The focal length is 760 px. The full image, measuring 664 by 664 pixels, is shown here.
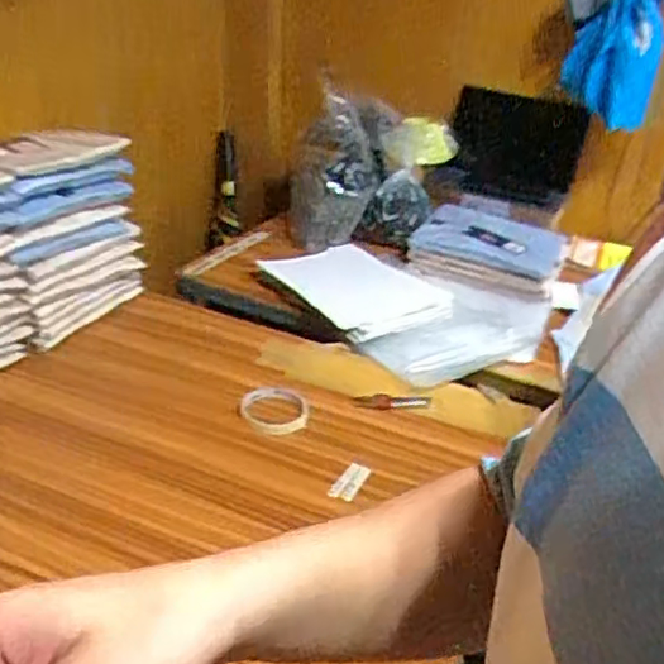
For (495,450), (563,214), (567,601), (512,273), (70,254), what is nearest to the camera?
(567,601)

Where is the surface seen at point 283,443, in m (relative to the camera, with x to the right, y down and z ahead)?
(-0.057, 0.134, 0.927)

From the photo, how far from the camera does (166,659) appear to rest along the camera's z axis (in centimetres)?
29.7

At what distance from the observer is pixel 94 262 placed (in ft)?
3.658

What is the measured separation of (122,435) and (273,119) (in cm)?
89.3

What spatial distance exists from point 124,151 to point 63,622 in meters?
0.955

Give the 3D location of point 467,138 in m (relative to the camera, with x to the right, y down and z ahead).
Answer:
(0.276, -0.395, 1.536)

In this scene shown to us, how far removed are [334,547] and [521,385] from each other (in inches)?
29.06

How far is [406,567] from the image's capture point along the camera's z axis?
38.4 cm

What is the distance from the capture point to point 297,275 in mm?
1327

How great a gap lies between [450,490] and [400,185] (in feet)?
3.599

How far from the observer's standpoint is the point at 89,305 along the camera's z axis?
1.112 m

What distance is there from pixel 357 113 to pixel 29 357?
740 millimetres

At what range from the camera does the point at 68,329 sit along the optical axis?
108.9 centimetres

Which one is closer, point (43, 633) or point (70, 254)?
point (43, 633)

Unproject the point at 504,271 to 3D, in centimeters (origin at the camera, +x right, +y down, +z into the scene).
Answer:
(30.4, -10.7, 132.8)

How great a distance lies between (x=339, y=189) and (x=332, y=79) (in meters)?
0.212

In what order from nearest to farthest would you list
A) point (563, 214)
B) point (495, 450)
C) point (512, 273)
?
point (495, 450), point (512, 273), point (563, 214)

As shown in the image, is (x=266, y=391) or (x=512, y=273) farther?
(x=512, y=273)

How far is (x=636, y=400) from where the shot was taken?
0.266 metres

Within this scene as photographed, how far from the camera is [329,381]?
1.055 m

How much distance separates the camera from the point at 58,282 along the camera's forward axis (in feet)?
3.463

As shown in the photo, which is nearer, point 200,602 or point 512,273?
point 200,602
